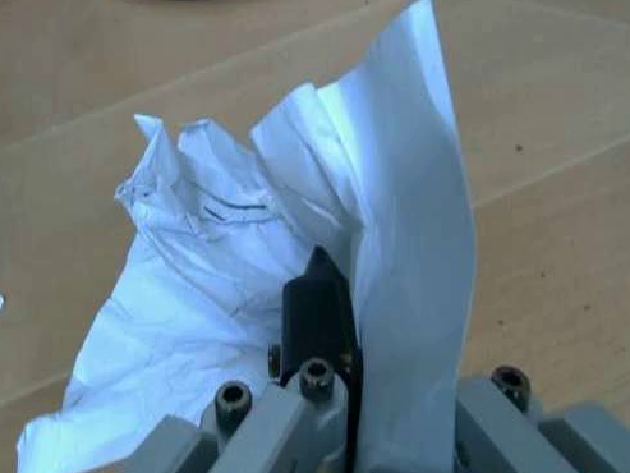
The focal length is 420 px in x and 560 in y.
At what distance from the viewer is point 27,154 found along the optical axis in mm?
265

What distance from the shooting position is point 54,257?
8.88 inches

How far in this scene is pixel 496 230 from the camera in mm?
210

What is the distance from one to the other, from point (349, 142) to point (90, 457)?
128 mm

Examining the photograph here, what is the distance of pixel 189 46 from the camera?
29.6 centimetres

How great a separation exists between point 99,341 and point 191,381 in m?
0.04

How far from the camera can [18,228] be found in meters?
0.24

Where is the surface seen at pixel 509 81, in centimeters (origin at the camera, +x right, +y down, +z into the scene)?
(11.5, -6.9, 25.3)

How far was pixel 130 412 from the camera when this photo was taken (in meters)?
0.15

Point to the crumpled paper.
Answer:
(272, 295)

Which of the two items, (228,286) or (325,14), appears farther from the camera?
(325,14)

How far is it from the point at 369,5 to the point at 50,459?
0.28m

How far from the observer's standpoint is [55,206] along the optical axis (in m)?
0.24

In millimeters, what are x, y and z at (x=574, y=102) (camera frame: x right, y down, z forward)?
(147, -56, 241)

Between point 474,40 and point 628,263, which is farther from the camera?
point 474,40

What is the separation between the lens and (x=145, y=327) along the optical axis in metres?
0.17

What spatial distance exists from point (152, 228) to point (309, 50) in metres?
0.16

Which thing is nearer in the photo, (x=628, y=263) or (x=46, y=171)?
(x=628, y=263)
